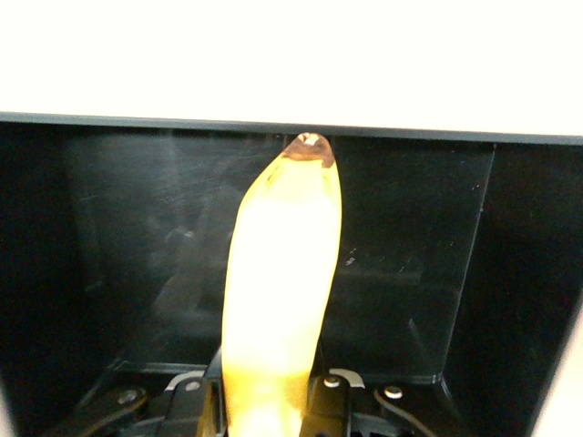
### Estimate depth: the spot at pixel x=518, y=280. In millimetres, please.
Depth: 224 millimetres.

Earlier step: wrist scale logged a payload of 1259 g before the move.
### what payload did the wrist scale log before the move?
The wrist scale logged a payload of 1259 g.

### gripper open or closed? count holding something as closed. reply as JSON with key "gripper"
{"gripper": "closed"}

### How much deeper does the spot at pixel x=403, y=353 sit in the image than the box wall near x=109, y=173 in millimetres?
The spot at pixel x=403, y=353 is 47 millimetres farther back.

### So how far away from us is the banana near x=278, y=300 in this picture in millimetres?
106 millimetres.

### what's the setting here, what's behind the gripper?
inside of a black bin or box

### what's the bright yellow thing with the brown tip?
a banana

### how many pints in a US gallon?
8 pints

